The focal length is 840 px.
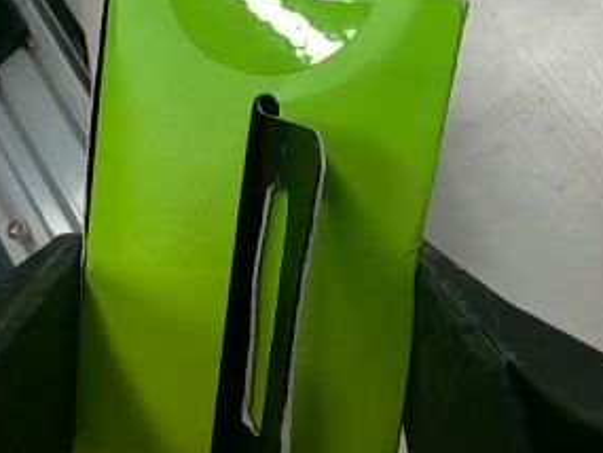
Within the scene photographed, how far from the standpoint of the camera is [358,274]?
0.12m

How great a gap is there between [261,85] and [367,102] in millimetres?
15

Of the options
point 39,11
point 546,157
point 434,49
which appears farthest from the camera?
point 39,11

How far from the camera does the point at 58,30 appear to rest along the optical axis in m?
0.45

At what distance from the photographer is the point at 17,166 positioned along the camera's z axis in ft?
1.48

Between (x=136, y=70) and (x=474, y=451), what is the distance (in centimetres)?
6.9

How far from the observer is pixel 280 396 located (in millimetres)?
123

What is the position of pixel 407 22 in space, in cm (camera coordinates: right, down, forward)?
(1.5, -2.9, 11.7)

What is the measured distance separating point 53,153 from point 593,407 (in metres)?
0.41

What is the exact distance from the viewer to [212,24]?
0.12m

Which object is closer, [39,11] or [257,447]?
[257,447]

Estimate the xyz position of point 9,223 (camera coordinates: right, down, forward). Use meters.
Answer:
(-0.161, -0.002, 0.451)

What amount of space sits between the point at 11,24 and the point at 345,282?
0.38 meters

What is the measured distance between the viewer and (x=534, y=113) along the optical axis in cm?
37.6

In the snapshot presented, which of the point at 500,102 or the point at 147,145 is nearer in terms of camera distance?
the point at 147,145

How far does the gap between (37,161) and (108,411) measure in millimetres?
344

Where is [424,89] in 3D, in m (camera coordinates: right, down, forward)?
(0.017, -0.019, 0.119)

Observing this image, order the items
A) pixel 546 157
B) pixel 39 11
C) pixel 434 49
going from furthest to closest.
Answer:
pixel 39 11, pixel 546 157, pixel 434 49

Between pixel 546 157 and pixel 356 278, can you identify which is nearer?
pixel 356 278

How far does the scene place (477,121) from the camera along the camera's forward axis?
38.3 cm

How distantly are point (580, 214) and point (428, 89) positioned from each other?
27.2 centimetres

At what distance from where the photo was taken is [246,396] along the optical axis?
0.13m

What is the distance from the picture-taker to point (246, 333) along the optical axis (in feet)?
0.41
